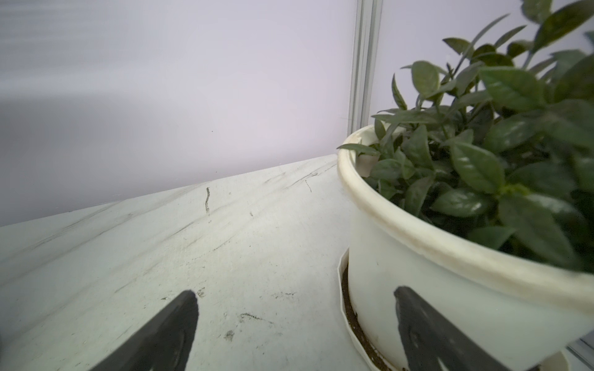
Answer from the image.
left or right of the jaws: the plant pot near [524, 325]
Right
